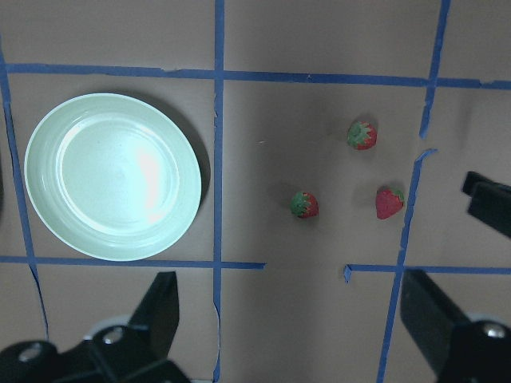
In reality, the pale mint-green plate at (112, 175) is 20 cm wide.
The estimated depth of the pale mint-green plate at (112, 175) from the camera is 44 cm.
